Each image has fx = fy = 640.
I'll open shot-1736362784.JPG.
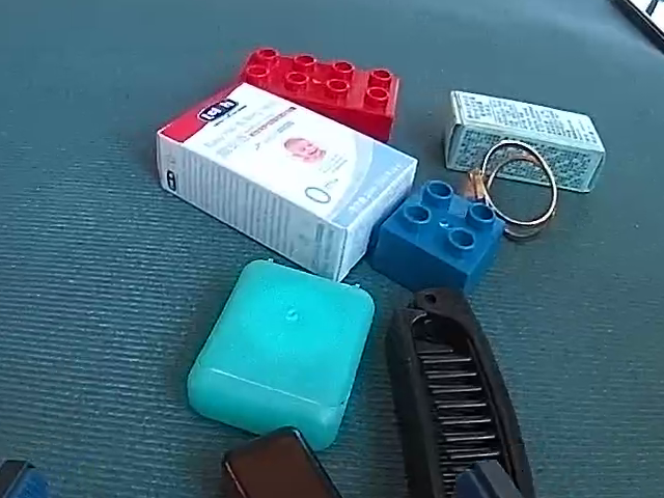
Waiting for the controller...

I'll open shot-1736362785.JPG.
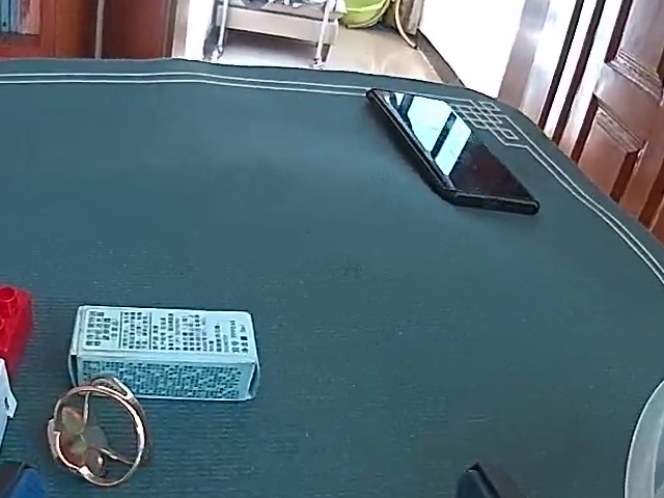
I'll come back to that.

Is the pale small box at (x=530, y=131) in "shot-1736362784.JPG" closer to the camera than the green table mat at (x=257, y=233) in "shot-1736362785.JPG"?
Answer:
yes
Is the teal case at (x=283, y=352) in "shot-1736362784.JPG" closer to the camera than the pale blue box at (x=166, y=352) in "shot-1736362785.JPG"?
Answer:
yes
